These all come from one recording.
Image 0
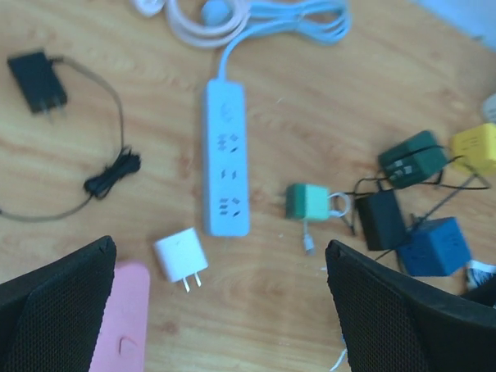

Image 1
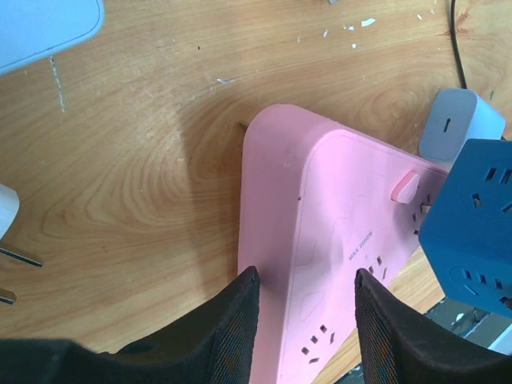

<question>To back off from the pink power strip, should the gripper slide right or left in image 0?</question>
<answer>right</answer>
